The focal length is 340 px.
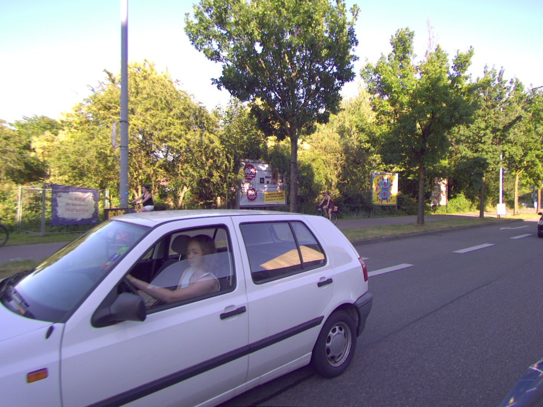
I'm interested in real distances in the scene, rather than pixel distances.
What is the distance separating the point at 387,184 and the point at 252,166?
14.3 meters

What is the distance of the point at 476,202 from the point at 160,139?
130 feet

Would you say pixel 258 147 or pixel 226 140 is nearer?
pixel 226 140

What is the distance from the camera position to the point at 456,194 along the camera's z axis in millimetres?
41083

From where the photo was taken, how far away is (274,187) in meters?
21.8

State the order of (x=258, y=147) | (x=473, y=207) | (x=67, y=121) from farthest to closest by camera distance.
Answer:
(x=473, y=207)
(x=258, y=147)
(x=67, y=121)

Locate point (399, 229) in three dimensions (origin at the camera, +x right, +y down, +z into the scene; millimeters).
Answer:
(5492, 1069, 14530)

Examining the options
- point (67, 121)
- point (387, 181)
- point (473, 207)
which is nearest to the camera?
point (67, 121)

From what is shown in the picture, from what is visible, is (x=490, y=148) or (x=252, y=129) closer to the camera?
(x=252, y=129)

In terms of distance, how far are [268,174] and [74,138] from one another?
1088cm

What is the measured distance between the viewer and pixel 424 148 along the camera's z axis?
1789 centimetres

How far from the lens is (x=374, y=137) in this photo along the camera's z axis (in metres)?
19.0

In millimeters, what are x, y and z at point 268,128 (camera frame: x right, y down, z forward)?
(-107, -2737, 12720)

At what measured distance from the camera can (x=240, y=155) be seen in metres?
21.5

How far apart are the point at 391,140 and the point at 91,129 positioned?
14.2 meters

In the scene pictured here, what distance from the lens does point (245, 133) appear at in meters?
19.9

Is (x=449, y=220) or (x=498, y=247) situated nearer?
(x=498, y=247)

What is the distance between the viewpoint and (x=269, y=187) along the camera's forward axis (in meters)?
21.6

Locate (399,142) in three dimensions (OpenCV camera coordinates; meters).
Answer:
(6.53, -2.97, 17.12)

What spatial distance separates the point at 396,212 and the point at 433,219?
4.96m

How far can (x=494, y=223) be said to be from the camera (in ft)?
69.6

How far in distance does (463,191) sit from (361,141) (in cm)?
2474

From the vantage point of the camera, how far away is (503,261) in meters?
8.25
